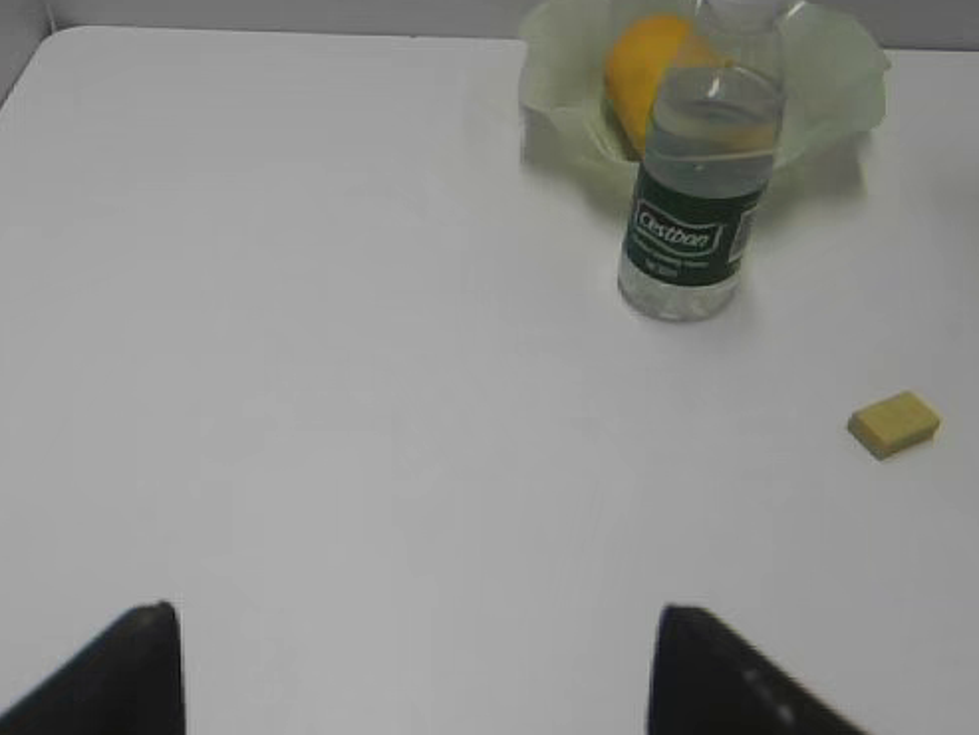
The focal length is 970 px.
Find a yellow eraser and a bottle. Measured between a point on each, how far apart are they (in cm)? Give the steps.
Yellow eraser: at (900, 420), depth ~ 43.4 cm
Bottle: at (705, 165), depth ~ 43.0 cm
Difference in the image plane ~ 14.1 cm
Depth difference = 43.4 - 43.0 = 0.4 cm
Straight-line distance = sqrt(difference in the image plane**2 + depth difference**2) = sqrt(14.1**2 + 0.4**2) = 14.1 cm
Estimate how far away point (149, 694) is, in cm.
10.6
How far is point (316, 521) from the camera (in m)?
0.416
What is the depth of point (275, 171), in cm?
58.5
